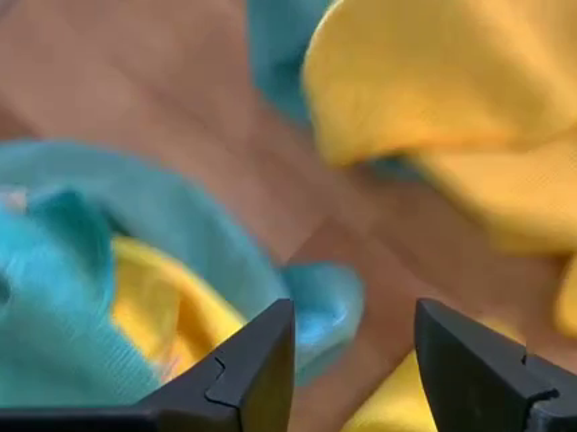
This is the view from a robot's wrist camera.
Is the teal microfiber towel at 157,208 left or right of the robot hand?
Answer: left
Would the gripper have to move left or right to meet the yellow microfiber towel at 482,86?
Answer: right
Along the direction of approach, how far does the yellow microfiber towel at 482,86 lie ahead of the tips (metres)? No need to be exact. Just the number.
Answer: 0.11
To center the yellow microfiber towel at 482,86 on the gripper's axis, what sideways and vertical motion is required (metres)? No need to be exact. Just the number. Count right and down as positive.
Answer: (0.06, -0.05)
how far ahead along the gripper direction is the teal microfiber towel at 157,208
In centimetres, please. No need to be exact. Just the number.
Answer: 12
